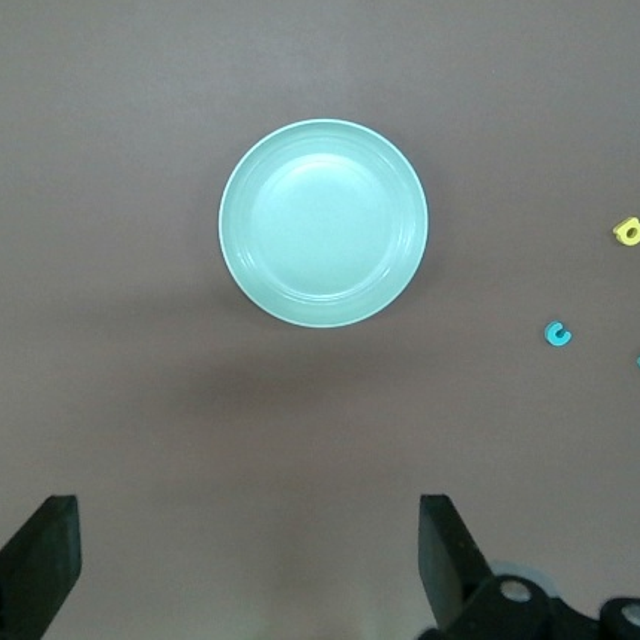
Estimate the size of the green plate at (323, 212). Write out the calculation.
Physical span ≈ 19.5 cm
Opposite edges: (322, 119), (322, 326)
Apparent span = 326 - 119 = 207 px
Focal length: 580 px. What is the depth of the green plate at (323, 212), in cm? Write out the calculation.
Depth = focal length × physical span / apparent span = 580 × 19.5 / 207 = 54.6 cm
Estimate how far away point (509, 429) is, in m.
0.617
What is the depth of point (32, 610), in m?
0.124
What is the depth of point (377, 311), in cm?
58.8
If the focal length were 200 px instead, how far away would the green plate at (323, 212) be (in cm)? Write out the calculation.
Depth = focal length × physical span / apparent span = 200 × 19.5 / 207 = 18.8 cm
